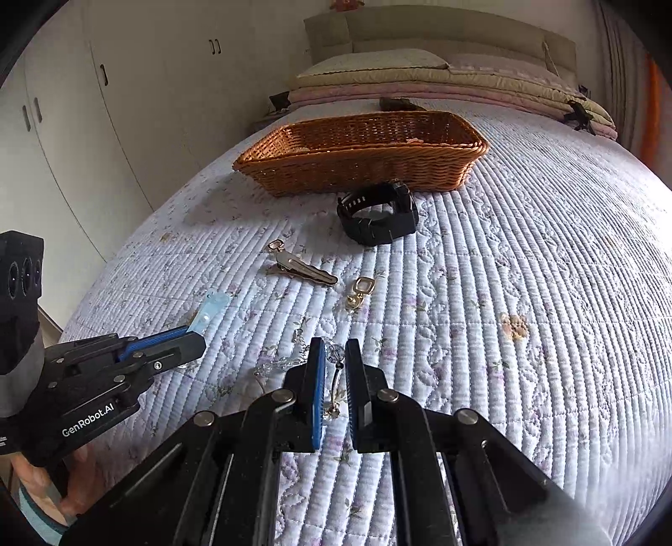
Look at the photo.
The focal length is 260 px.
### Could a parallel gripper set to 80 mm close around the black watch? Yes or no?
Yes

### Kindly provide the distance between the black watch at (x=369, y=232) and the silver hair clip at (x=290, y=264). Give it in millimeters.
69 mm

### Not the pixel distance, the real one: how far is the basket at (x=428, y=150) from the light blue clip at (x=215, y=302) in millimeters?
223 mm

